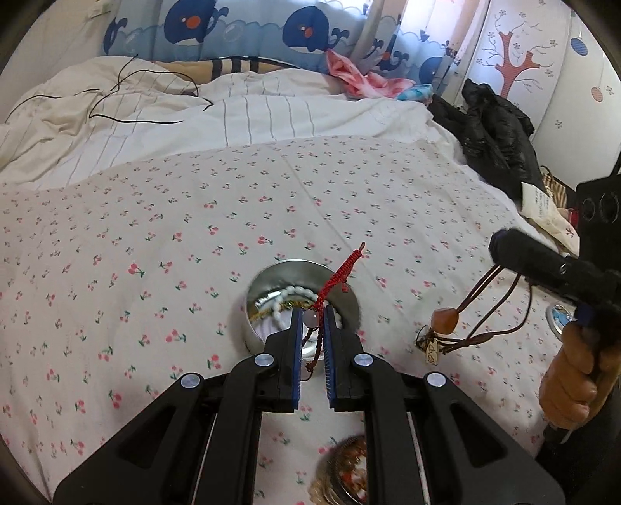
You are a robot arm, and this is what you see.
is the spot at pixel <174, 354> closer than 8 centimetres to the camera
No.
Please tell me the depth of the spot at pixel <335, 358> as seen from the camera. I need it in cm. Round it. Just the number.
8
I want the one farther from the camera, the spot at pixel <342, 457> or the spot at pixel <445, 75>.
spot at pixel <445, 75>
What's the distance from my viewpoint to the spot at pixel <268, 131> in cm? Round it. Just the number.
50
